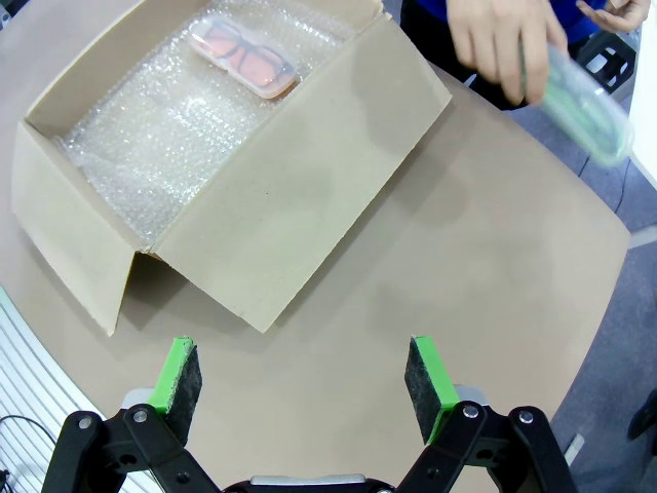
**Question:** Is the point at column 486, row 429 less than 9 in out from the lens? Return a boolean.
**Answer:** true

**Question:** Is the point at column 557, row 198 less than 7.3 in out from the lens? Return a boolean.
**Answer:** false

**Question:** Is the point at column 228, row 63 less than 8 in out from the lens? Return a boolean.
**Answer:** false

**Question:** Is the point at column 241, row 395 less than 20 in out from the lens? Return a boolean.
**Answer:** true

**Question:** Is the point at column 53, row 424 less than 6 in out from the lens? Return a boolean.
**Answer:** false

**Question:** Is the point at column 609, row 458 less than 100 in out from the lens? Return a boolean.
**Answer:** true

